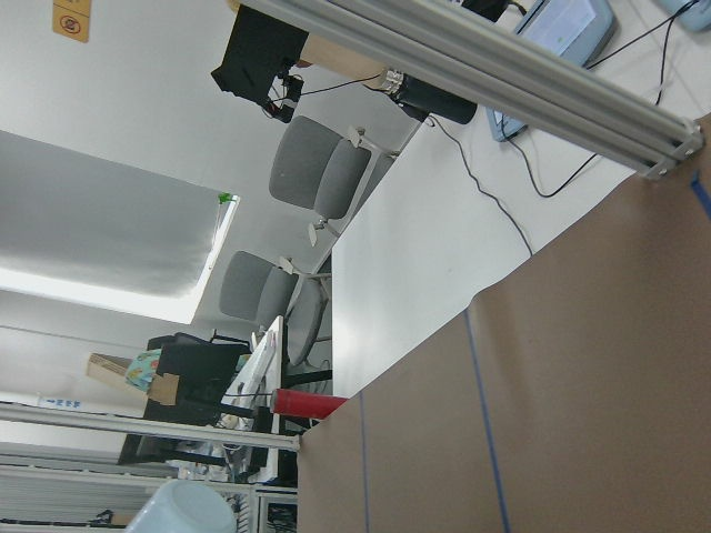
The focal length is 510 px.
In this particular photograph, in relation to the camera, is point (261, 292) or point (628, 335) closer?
point (628, 335)

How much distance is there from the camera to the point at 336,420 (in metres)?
1.24

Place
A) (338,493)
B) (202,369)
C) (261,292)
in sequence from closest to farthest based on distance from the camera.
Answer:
1. (338,493)
2. (202,369)
3. (261,292)

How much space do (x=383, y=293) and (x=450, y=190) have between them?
0.35m

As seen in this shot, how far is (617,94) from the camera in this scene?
487 millimetres

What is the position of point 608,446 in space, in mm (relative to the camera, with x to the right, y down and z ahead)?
(274, 199, 560)

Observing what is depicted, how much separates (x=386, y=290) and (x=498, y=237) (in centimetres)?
45.5

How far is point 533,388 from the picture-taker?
2.228 ft

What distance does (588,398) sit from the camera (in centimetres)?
59.8

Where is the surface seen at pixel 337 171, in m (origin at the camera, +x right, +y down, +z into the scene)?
(-0.094, -0.447, 2.459)

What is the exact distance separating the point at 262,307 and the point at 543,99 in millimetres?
2810

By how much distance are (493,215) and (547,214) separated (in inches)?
5.74

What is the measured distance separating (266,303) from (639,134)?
9.116ft

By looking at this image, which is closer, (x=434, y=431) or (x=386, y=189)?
(x=434, y=431)

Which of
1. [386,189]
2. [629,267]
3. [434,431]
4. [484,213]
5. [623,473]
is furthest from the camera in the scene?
[386,189]

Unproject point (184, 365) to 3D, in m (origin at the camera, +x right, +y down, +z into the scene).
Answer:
(-0.703, 0.414, 2.103)

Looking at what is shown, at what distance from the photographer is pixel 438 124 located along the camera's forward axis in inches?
51.87

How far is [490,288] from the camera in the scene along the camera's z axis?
80.4 centimetres

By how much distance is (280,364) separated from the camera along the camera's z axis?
2.18 meters

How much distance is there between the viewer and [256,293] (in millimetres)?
3157

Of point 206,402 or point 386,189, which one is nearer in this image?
point 386,189

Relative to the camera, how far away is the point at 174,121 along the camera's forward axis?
2.85 metres

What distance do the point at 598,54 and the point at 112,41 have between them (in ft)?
7.77
